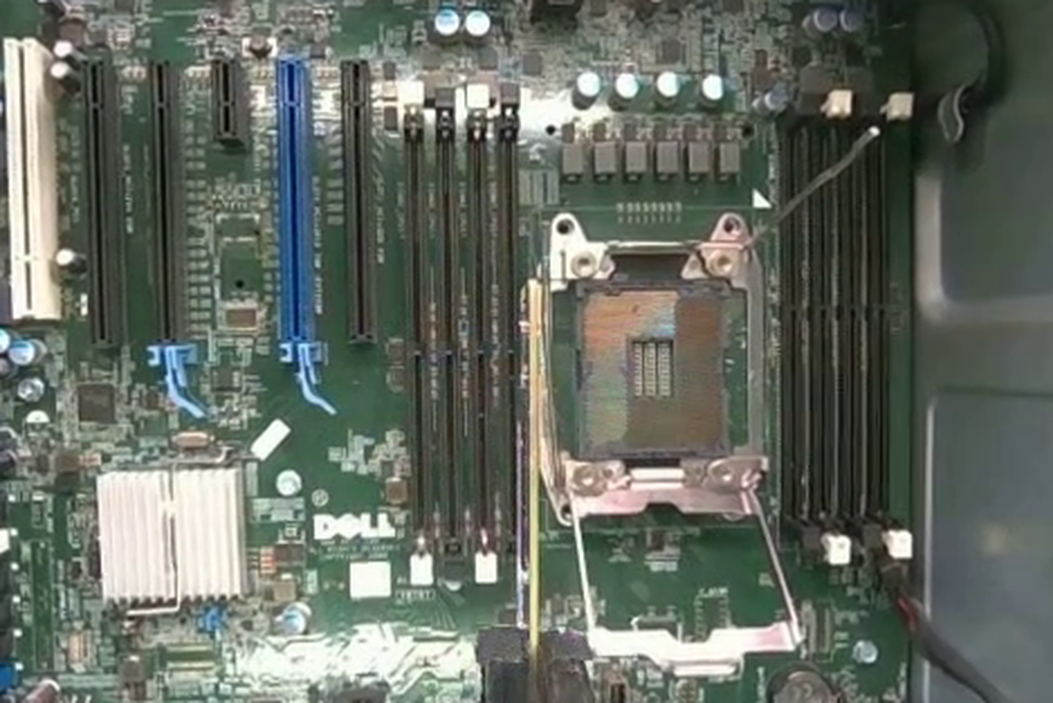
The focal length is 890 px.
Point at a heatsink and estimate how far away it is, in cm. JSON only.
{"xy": [171, 522], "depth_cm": 28.3}
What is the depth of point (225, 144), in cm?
28.5
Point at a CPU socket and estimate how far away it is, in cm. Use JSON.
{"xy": [656, 342], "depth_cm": 29.5}
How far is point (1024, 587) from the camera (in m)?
0.250
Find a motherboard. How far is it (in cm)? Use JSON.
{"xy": [411, 329], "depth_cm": 29.0}
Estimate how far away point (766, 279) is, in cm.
29.8
